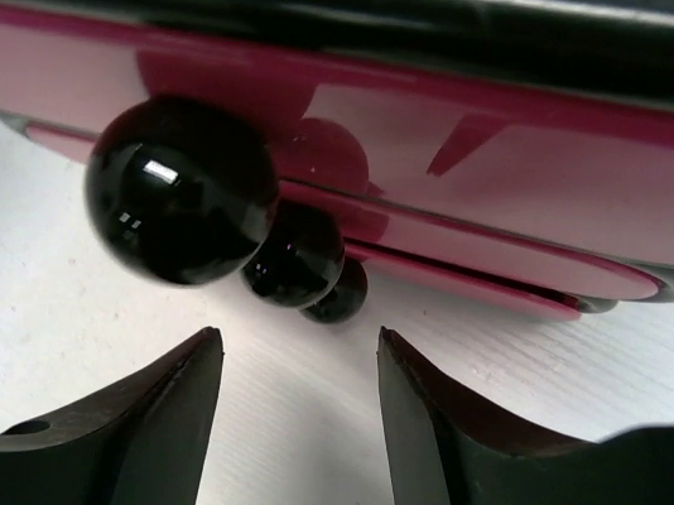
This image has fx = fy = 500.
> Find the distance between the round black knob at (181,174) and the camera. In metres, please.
approx. 0.081 m
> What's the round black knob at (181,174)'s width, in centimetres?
approx. 3.4 cm
